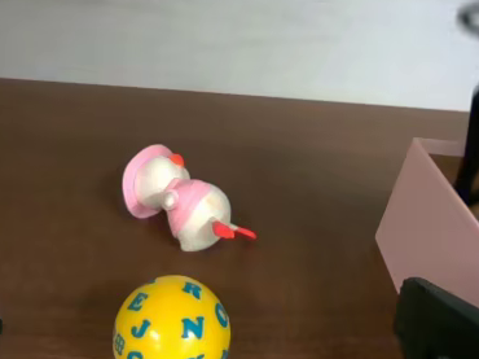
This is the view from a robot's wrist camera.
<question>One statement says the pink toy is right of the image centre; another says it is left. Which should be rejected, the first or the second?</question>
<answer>The first.</answer>
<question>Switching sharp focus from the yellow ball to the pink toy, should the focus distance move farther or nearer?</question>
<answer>Farther.</answer>
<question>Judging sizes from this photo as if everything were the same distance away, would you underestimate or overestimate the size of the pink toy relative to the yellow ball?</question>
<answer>Underestimate.</answer>
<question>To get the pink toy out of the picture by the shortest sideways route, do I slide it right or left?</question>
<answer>Left.</answer>
